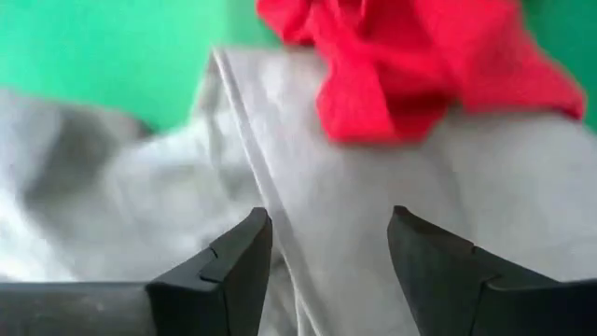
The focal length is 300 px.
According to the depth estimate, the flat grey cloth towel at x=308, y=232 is thirteen centimetres from the camera.
